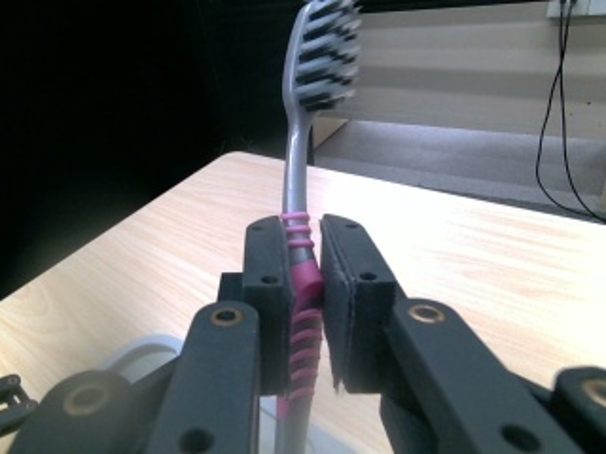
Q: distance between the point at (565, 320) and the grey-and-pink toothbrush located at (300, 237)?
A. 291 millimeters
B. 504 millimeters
A. 291 millimeters
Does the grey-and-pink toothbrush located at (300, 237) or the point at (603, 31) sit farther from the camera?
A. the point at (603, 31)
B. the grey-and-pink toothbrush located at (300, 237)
A. the point at (603, 31)
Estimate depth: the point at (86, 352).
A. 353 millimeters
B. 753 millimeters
A. 353 millimeters
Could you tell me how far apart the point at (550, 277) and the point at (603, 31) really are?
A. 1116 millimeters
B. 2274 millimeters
A. 1116 millimeters
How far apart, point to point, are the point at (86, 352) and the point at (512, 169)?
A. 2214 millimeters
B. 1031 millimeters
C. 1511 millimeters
C. 1511 millimeters
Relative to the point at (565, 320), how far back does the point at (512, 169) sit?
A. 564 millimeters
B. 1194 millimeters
B. 1194 millimeters
